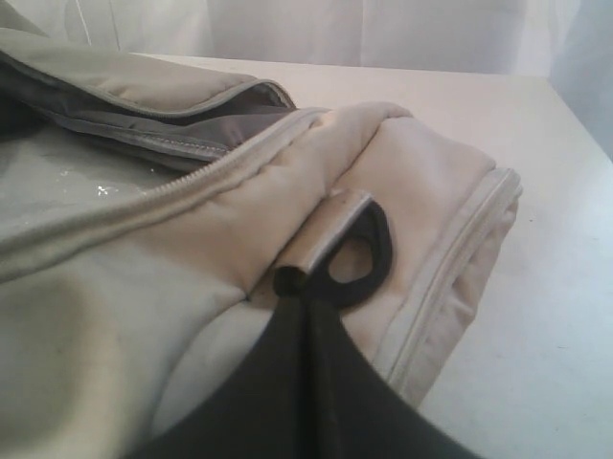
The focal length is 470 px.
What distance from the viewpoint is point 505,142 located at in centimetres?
50.9

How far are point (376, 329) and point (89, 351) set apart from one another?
7.7 centimetres

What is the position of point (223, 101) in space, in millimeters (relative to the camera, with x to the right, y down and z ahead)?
(-60, -80, 350)

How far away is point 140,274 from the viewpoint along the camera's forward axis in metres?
0.120

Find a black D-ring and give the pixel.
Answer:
(363, 256)

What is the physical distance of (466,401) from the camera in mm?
265

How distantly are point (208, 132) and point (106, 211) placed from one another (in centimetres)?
16.7

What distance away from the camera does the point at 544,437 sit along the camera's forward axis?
24.9 cm

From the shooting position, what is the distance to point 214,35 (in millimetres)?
776

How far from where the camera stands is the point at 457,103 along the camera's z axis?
586mm

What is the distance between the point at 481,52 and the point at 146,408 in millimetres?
760

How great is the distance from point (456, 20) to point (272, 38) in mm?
284

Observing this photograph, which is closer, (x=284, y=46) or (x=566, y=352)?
(x=566, y=352)

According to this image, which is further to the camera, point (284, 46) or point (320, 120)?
point (284, 46)

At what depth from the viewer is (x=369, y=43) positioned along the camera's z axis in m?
0.739

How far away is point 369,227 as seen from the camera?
157 mm

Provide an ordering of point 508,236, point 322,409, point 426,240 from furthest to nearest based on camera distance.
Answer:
point 508,236 > point 426,240 > point 322,409

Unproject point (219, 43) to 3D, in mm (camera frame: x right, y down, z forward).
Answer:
(-141, -275, 782)
